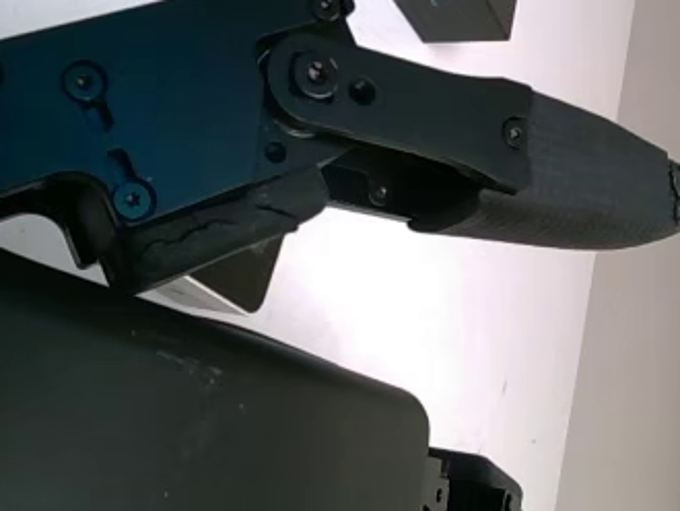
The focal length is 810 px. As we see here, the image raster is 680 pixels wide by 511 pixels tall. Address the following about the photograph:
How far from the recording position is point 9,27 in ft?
0.539

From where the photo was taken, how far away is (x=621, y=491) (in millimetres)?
649

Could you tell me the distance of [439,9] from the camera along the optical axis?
31.4cm

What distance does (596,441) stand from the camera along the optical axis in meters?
0.663

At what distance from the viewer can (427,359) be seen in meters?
0.378

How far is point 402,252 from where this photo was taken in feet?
1.129

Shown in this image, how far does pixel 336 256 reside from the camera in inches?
11.62
